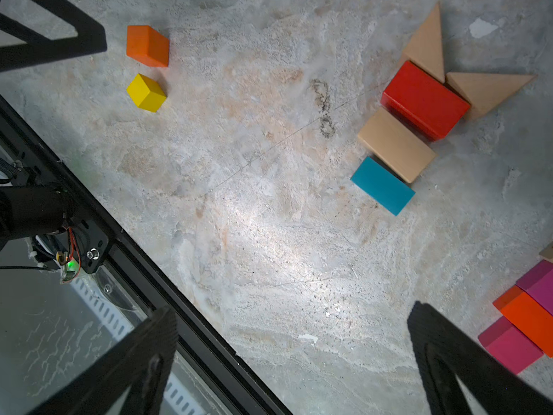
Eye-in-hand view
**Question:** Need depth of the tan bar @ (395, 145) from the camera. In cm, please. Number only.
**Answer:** 19.9

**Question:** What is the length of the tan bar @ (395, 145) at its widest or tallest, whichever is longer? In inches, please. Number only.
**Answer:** 2.3

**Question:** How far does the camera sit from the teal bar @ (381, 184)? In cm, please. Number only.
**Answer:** 20.9

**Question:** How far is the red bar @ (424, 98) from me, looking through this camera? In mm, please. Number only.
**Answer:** 194

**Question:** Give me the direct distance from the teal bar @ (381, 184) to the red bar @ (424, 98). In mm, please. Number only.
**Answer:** 72

